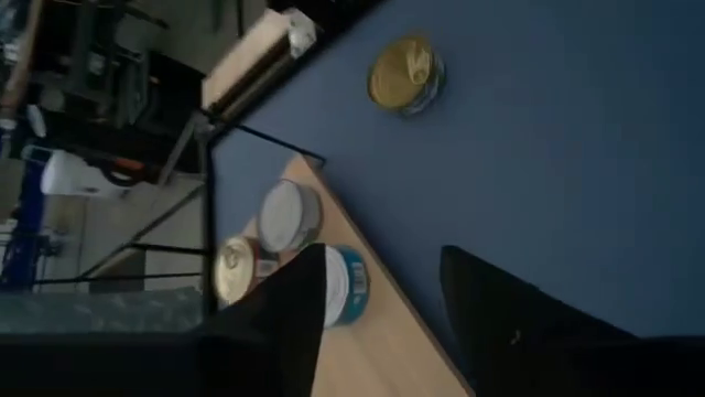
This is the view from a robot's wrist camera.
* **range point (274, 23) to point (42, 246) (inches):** 155.2
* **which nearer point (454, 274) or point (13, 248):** point (454, 274)
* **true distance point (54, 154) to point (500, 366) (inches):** 163.3
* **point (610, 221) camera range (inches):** 10.9
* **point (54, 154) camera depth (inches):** 124.5
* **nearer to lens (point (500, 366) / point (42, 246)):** point (500, 366)
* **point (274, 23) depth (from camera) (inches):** 26.6
